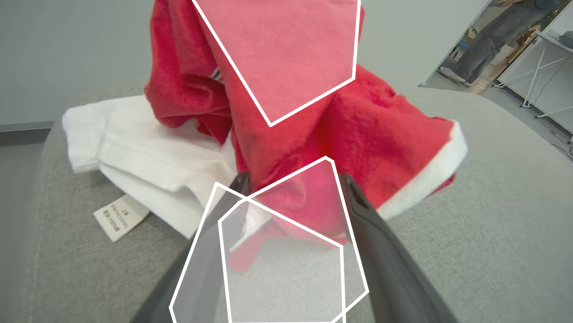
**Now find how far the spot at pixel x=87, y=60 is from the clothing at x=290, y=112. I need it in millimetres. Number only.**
550

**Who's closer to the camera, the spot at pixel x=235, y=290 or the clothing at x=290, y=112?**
clothing at x=290, y=112

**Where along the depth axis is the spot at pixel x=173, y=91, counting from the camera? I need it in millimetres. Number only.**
104

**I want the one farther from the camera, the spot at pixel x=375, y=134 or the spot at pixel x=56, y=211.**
spot at pixel x=56, y=211

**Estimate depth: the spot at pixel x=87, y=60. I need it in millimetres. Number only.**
420

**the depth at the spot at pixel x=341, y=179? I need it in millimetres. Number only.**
98

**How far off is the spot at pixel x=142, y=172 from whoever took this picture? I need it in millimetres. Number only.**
114

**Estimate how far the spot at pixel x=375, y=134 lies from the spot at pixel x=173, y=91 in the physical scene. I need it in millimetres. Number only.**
98

